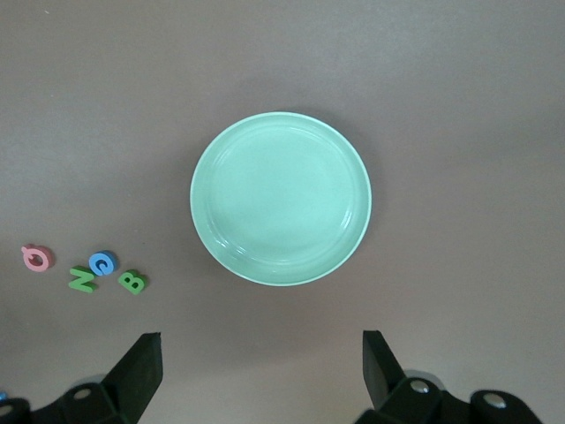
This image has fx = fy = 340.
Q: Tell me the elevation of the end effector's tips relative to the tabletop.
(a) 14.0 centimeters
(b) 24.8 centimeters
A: b
